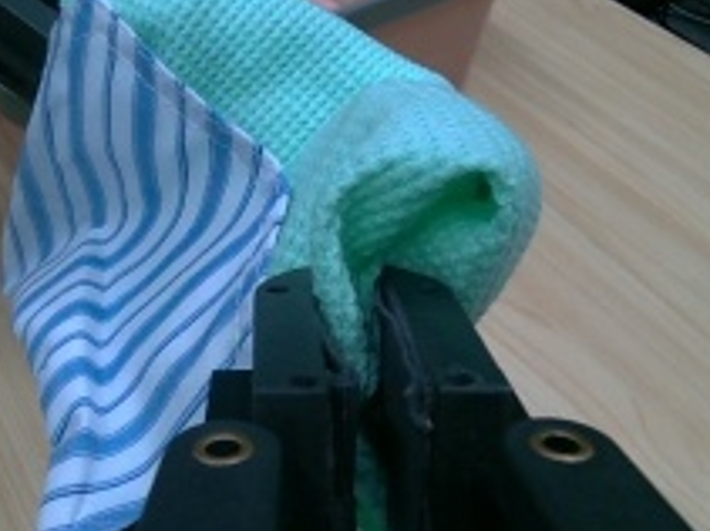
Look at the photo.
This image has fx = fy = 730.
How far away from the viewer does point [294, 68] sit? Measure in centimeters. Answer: 14.3
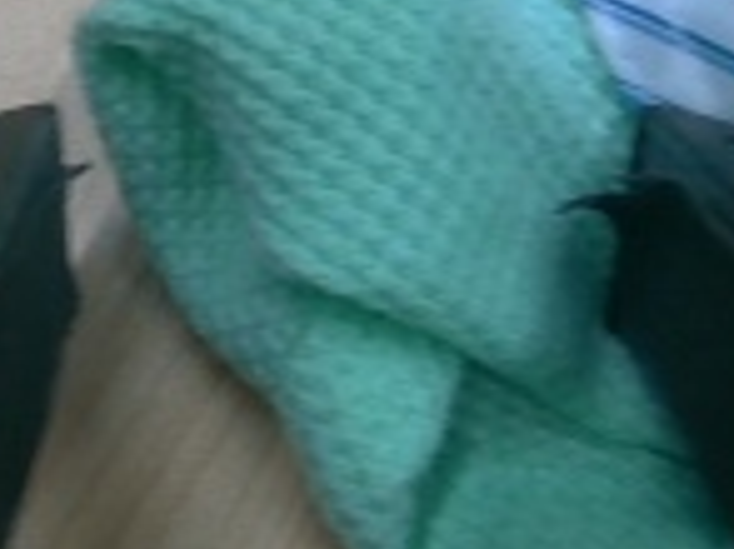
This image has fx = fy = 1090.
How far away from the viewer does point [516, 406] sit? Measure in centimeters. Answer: 9.4
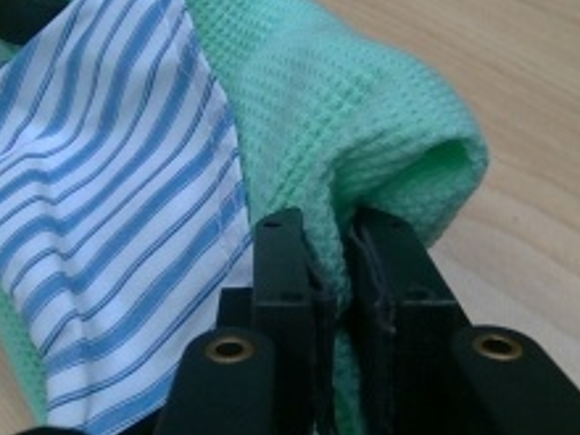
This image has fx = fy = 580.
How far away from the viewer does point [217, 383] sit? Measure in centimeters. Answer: 6.2
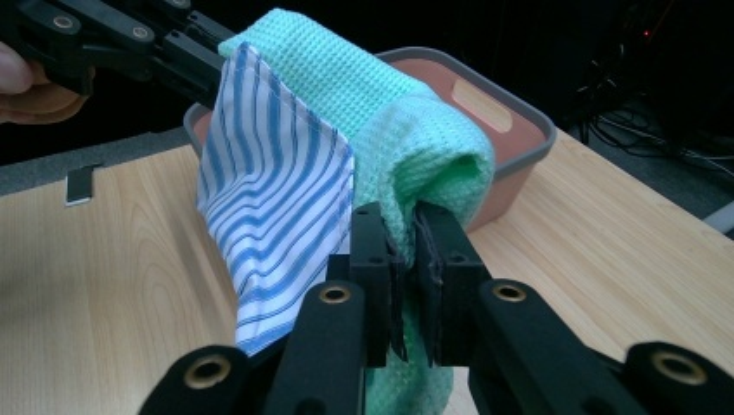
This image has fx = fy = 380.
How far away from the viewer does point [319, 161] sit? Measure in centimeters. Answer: 13.2
